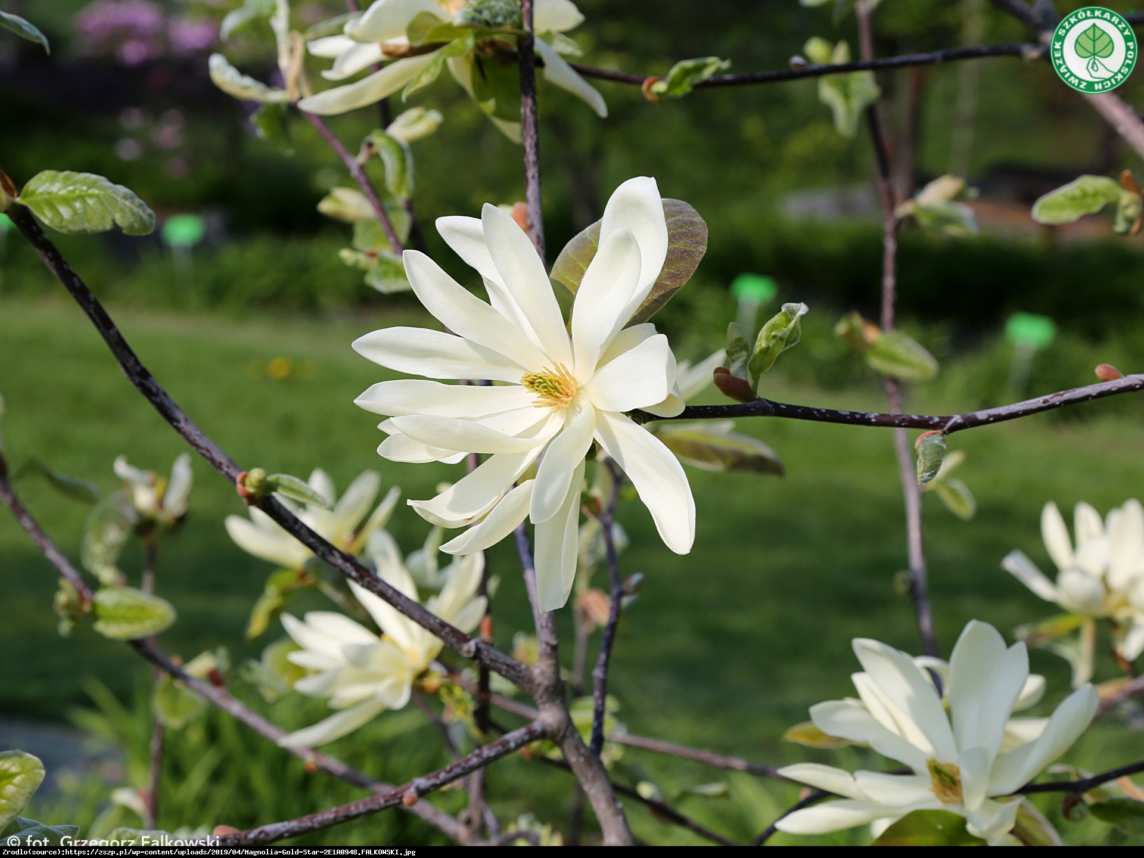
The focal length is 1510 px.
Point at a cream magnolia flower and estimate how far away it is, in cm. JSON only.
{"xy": [535, 385], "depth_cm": 39.4}
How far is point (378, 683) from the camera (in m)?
0.548
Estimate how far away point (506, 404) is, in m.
0.404
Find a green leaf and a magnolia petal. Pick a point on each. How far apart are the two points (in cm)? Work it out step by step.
Green leaf: pixel (672, 263), depth ≈ 39.1 cm
Magnolia petal: pixel (435, 355), depth ≈ 40.1 cm
Difference in the image plane ≈ 6.7 cm
Depth difference = 40.1 − 39.1 = 1.0 cm
Straight-line distance = √(difference in the image plane² + depth difference²) = √(6.7² + 1.0²) = 6.8 cm
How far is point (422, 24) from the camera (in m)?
0.459
